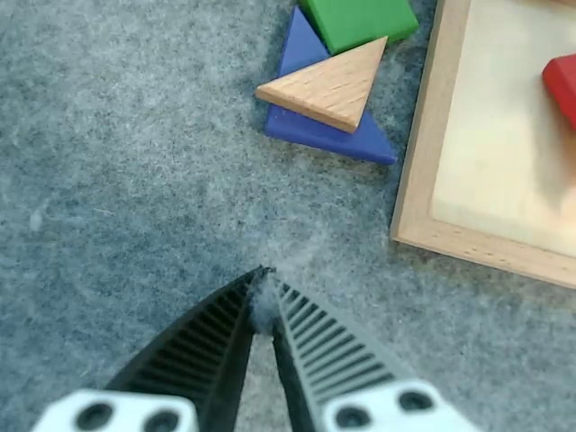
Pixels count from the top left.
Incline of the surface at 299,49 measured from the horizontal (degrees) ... 5
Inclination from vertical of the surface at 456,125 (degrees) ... 88
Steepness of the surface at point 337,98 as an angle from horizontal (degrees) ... 2
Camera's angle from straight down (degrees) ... 10
